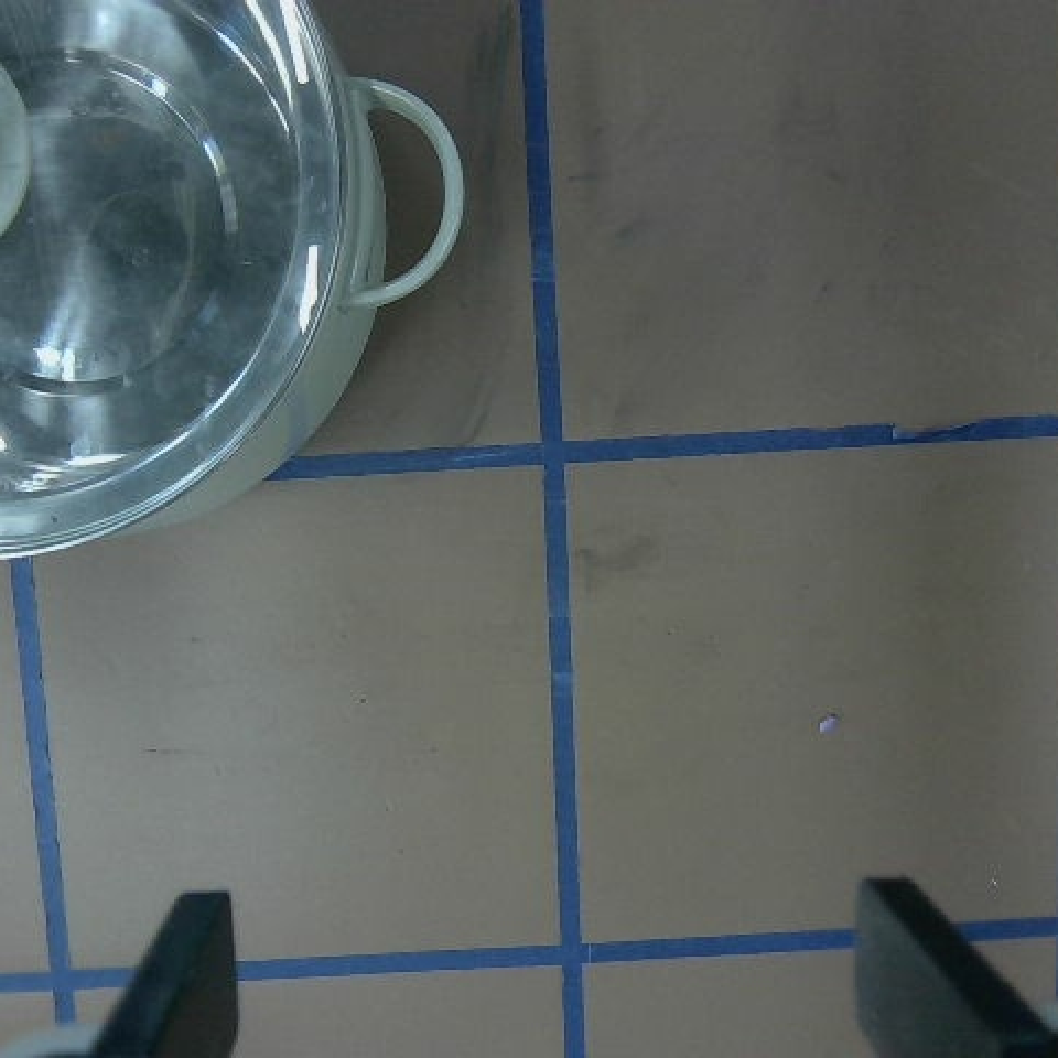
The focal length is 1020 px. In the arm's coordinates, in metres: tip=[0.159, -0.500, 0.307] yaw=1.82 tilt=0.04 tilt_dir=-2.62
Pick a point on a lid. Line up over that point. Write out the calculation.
Lid: pixel (124, 285)
Spot straight below the gripper: (496, 617)
Offset right in the image ≈ -0.138 m
Offset up in the image ≈ 0.138 m
Image right, in the arm's axes = (cos(yaw), sin(yaw)) = (cos(1.82), sin(1.82)) = (-0.247, 0.969)
Image up, in the arm's axes = (-sin(yaw), cos(yaw)) = (-0.969, -0.247)
Move = offset right × image right + offset up × image up = -0.138 × (-0.247, 0.969) + 0.138 × (-0.969, -0.247) = (-0.100, -0.168) m
Goal = tip + move = (0.159, -0.500) + (-0.100, -0.168) = (0.059, -0.668) m
Length of the move = √((-0.100)² + (-0.168)²) = 0.196 m
Lined up before moving (within 0.02 m)? 0.196 ≥ 0.02, so no
